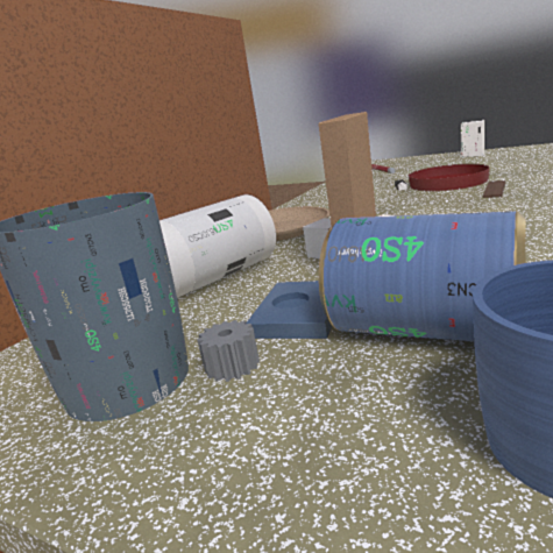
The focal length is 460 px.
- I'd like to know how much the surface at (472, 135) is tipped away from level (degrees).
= 90
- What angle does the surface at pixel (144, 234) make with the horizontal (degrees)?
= 90
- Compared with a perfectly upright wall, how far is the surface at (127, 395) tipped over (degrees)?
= 5
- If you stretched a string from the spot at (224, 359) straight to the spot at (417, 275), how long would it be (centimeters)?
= 11.9
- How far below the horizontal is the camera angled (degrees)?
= 20
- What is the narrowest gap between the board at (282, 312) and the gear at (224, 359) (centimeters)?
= 1.8
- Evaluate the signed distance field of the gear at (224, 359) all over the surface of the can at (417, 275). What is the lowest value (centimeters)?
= 4.4
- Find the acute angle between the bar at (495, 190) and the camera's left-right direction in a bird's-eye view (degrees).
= 62
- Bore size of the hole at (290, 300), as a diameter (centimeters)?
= 2.8
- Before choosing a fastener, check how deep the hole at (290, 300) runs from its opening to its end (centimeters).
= 0.5
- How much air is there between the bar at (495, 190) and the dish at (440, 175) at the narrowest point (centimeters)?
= 0.7
